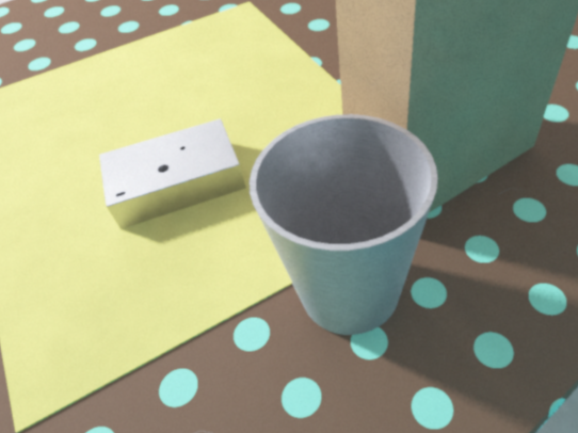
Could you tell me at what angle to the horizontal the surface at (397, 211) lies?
approximately 83°
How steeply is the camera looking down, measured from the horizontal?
approximately 50°
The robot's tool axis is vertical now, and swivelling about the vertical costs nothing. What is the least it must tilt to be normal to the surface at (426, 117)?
approximately 90°
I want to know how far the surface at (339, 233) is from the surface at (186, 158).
approximately 13.8 centimetres
